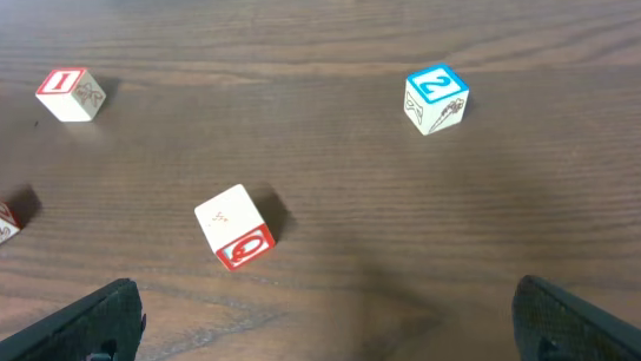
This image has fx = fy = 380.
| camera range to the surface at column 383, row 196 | 23.5cm. |
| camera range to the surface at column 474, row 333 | 18.8cm. |
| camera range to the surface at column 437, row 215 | 22.4cm. |
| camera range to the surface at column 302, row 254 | 22.1cm. |
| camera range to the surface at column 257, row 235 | 21.0cm. |
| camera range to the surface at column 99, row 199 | 25.9cm. |
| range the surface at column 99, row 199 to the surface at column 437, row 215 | 22.1cm. |
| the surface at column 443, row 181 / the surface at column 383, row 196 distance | 3.9cm. |
